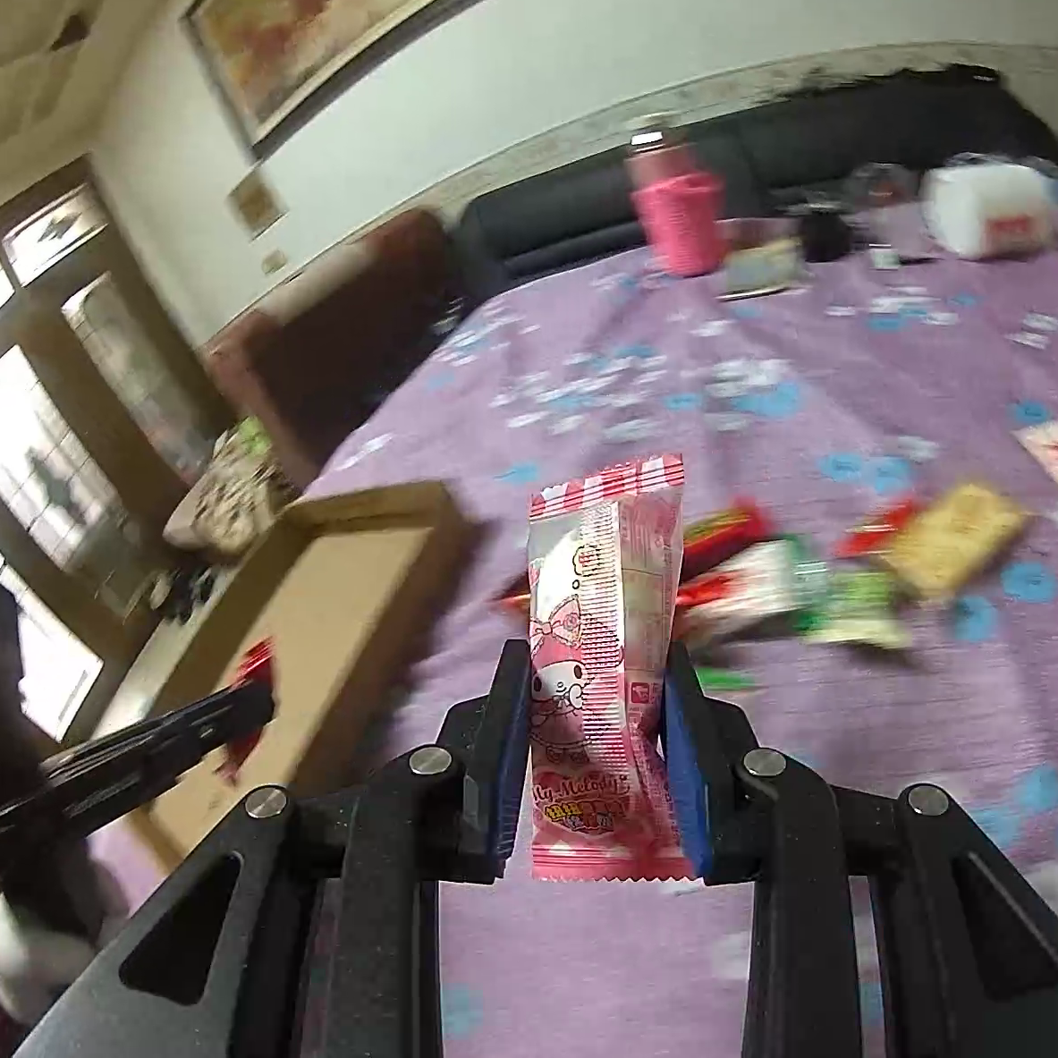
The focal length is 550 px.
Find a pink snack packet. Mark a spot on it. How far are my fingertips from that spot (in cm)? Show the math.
Where the fingertips would meet: pixel (594, 664), depth: about 12.9 cm
Pink snack packet: pixel (602, 611), depth: about 10.9 cm
Ahead = object depth - fingertip depth = 10.9 - 12.9 = -2.0 cm
Right of the fingertips: about 0.1 cm
Down from the fingertips: about -1.7 cm
Distance = sqrt(ahead^2 + right^2 + down^2) = sqrt((-2.0)^2 + 0.1^2 + (-1.7)^2) = 2.6 cm
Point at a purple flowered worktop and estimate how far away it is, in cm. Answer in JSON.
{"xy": [1045, 700], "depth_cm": 14.3}
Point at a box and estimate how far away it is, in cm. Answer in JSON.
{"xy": [383, 512], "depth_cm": 39.2}
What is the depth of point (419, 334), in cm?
163.8
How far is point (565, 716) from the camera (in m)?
0.106
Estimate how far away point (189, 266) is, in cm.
226.8
